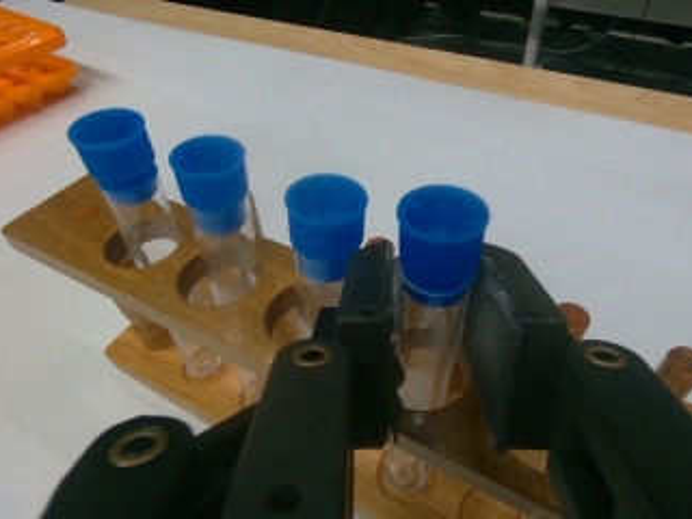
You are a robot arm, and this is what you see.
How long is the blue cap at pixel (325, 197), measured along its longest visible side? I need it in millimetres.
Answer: 19mm
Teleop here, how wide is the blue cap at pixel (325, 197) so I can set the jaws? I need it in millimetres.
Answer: 12mm
